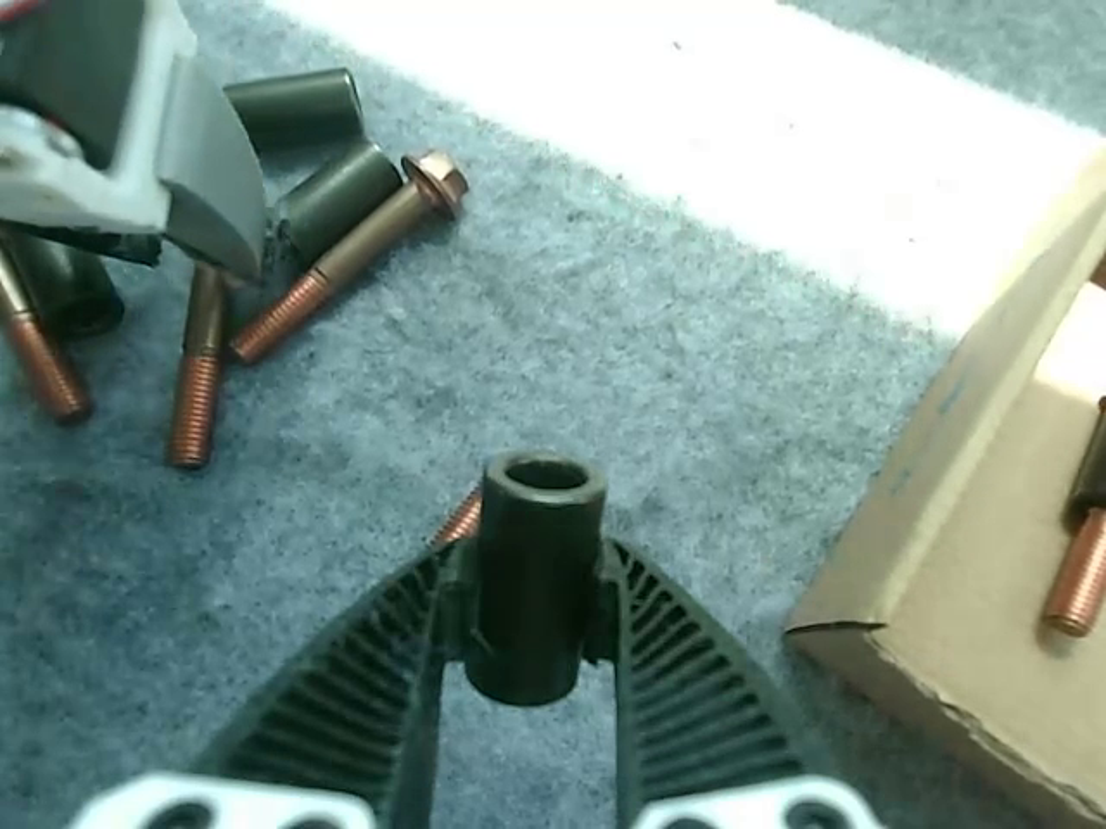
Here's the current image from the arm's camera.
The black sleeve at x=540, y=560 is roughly 1.9 centimetres across.
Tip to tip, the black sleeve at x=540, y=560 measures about 3.9 centimetres.
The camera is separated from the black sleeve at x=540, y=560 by 11.4 centimetres.
